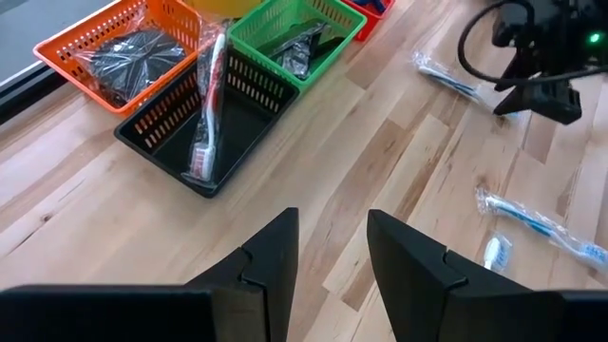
For point <347, 101> versus point <208, 66>, the deeper object is point <347, 101>.
From the lens, point <399, 225> is about 8.9 cm away.
Of the two, point <121, 180> and point <237, 255>, the farther is point <121, 180>.
Looking through the camera, point <79, 65> is about 31.9 cm away.
